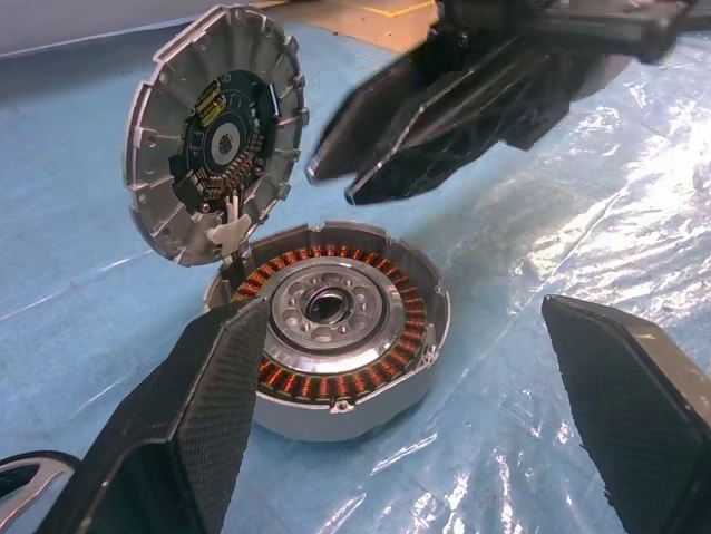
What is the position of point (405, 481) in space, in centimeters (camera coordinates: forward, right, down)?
(15.4, 1.8, 7.6)

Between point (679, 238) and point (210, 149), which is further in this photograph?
point (679, 238)

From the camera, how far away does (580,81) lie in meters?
0.149

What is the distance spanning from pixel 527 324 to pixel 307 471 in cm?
12.1

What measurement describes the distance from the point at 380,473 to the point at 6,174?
30.8 cm

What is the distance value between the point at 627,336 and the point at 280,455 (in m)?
0.127

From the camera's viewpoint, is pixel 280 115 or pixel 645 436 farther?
pixel 280 115

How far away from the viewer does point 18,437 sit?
161mm

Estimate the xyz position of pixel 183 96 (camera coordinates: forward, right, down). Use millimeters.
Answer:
(119, -47, -47)

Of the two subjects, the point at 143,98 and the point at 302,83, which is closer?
the point at 143,98

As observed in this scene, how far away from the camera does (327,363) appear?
146 mm

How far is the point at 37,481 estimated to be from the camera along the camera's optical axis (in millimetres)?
134

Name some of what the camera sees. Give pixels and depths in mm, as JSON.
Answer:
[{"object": "lid", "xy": [215, 128], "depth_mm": 141}]

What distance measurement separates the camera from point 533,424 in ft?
0.559

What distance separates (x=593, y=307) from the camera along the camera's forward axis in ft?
0.296

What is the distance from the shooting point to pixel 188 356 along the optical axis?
0.073m

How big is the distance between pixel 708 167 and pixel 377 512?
1.130ft

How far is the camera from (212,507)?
0.228 feet
